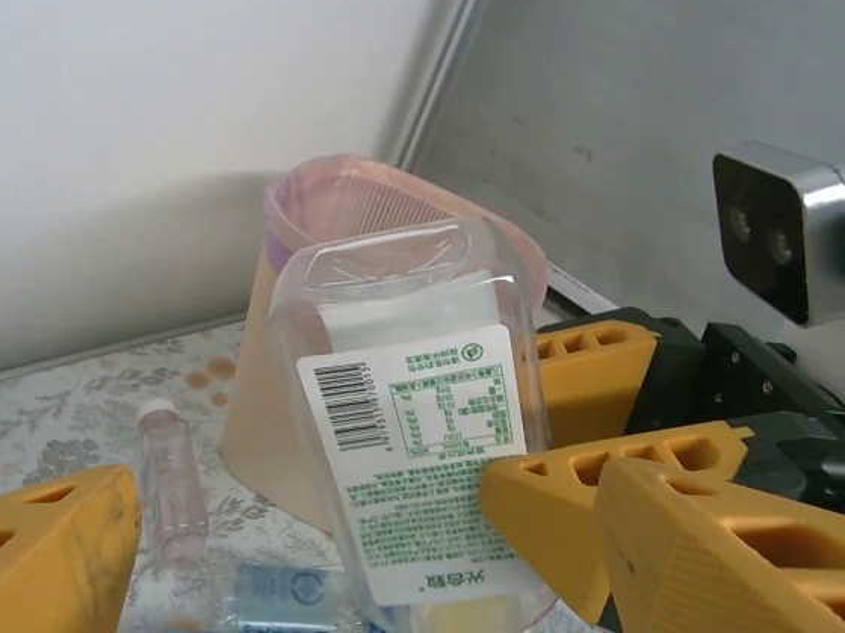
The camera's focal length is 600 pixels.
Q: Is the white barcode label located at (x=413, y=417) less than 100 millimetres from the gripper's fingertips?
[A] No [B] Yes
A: B
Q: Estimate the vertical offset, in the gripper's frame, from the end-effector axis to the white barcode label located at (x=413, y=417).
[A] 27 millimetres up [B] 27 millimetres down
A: B
